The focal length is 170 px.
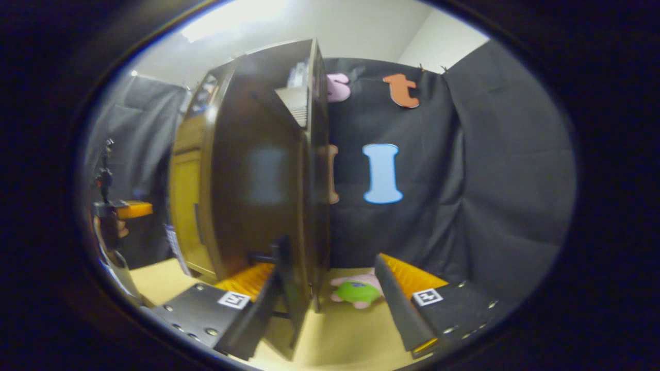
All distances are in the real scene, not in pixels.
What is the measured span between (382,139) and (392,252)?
0.562 m

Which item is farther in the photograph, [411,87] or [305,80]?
[411,87]

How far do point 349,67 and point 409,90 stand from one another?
0.366 meters

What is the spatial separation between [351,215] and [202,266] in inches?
25.14

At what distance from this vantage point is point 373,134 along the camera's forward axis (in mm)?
661

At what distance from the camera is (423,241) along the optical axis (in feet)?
2.052

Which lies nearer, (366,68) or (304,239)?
(304,239)

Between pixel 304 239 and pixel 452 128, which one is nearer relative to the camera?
pixel 304 239

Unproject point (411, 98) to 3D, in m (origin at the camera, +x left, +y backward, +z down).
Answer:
(-0.406, -0.630, -0.525)

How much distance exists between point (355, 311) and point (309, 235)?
0.309 meters

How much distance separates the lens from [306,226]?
0.337m

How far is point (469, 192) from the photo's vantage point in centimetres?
53.8

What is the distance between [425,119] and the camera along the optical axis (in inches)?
24.09

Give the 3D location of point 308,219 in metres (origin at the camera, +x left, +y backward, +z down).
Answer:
(0.048, -0.340, 0.072)

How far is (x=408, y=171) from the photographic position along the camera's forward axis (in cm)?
62.2

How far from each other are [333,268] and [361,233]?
0.766 ft

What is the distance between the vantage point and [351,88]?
674mm

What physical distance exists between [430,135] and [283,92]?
0.629 m

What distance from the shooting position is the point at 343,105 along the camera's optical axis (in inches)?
26.62

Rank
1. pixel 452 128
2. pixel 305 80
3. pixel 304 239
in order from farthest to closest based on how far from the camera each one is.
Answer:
pixel 452 128 > pixel 305 80 > pixel 304 239

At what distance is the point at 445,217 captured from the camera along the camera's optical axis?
60.1cm

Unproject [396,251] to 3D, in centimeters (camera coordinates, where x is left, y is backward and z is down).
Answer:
(-28.9, -64.0, 31.0)

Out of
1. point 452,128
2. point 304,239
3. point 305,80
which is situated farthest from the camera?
point 452,128
